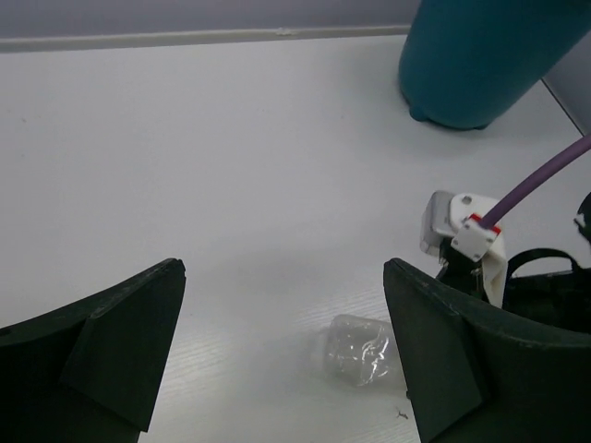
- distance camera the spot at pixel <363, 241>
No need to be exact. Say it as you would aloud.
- forty-nine centimetres
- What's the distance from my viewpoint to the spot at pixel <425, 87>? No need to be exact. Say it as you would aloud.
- fifty-six centimetres
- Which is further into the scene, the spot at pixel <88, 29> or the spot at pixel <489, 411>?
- the spot at pixel <88, 29>
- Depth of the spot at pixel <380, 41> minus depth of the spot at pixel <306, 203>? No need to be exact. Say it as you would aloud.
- nineteen centimetres
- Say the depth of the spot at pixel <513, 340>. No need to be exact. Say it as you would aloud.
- six centimetres
